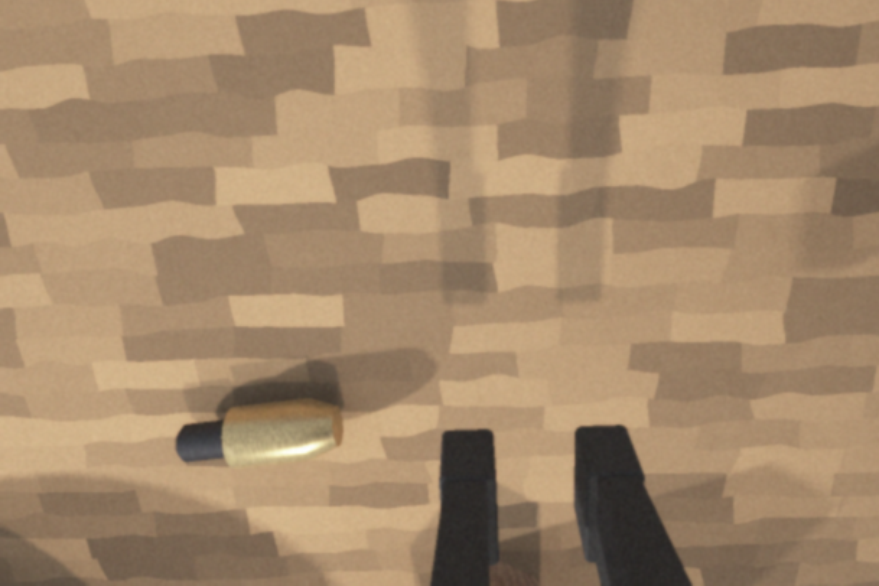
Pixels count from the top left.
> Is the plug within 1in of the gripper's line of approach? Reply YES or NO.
NO
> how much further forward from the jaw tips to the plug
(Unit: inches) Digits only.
0.8
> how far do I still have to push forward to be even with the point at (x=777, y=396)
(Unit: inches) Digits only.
1.3
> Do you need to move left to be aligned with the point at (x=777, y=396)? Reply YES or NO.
NO
